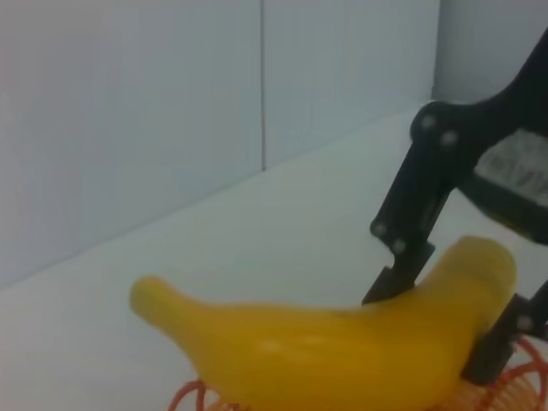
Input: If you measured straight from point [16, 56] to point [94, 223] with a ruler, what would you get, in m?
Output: 0.137
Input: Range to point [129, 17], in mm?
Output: 521
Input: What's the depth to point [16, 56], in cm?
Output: 45.3
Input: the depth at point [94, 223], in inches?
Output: 21.2
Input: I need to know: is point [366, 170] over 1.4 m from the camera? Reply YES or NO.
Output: NO
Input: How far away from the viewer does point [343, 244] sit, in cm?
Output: 55.1
